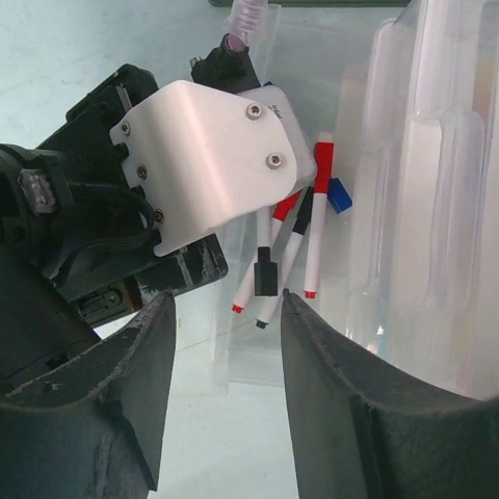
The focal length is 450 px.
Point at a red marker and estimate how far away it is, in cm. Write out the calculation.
Pixel: (324, 148)
Edges: (313, 299), (325, 133)
Apparent span = √((325 - 313)² + (299 - 133)²) = 166 px
Physical span ≈ 11.3 cm
Distance from the camera = focal length × physical span / apparent span = 450 × 11.3 / 166 = 30.6 cm
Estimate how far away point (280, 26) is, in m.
0.327
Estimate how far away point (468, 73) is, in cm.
19.2
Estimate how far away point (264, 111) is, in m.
0.165
